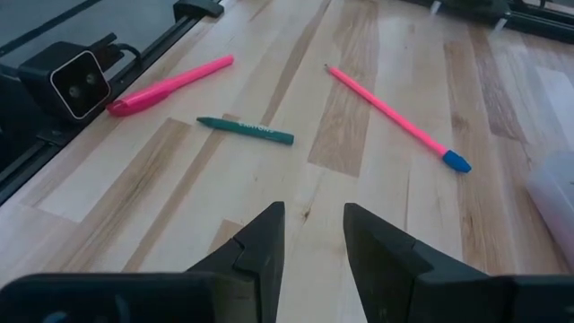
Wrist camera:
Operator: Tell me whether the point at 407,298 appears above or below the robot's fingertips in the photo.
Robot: Below
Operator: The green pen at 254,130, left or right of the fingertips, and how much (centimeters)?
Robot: 4.0 cm left
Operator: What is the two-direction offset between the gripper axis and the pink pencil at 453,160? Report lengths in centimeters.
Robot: 14.3 cm right, 3.6 cm down
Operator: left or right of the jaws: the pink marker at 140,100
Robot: Left
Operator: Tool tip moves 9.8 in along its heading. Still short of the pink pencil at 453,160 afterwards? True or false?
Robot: False
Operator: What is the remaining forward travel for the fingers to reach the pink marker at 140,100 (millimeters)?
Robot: 167 mm
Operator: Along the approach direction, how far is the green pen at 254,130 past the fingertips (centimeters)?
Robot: 15.9 cm
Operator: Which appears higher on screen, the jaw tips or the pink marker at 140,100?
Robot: The pink marker at 140,100
